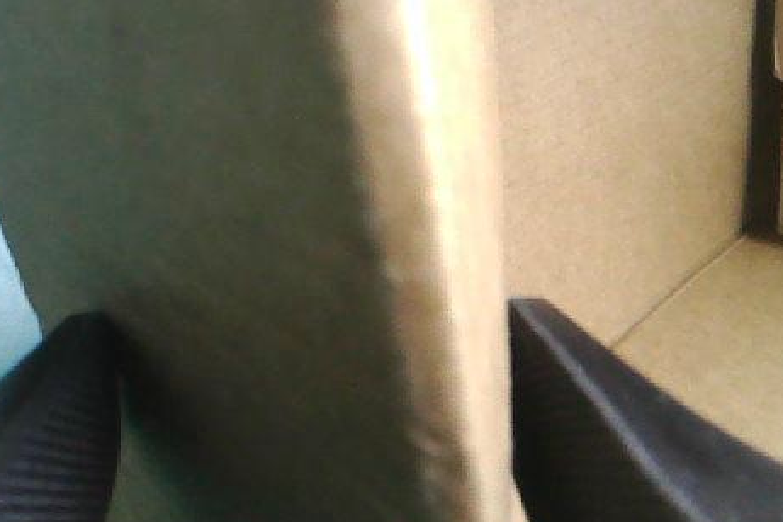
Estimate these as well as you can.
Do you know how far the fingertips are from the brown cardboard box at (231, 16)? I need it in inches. 2.5
